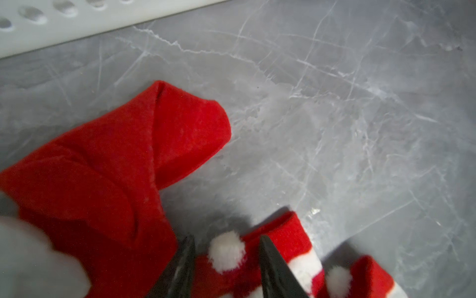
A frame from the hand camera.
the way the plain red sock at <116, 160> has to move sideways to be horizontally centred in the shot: right.
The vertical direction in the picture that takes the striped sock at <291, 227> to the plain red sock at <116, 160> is up.
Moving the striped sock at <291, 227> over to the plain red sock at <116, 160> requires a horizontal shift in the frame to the left.
